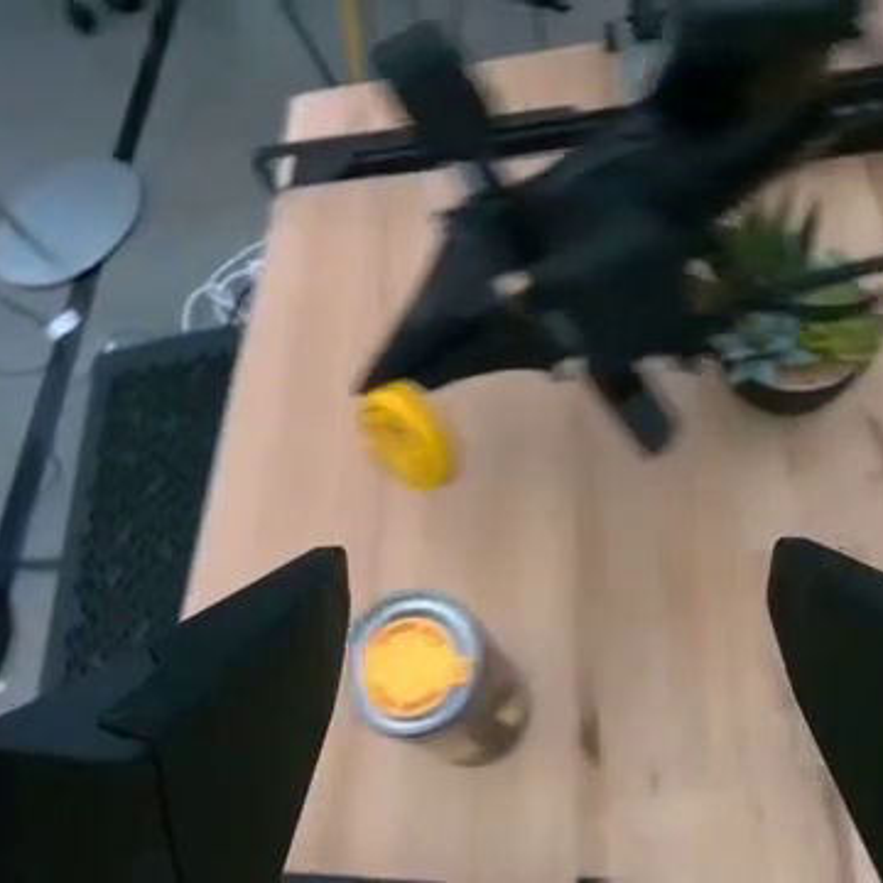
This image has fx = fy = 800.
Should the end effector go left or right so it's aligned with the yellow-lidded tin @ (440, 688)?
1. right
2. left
2
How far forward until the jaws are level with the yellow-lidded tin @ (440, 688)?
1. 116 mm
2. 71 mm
1
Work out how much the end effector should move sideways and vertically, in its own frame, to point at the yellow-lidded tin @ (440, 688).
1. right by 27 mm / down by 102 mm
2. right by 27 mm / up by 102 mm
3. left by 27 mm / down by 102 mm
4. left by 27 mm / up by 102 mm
3
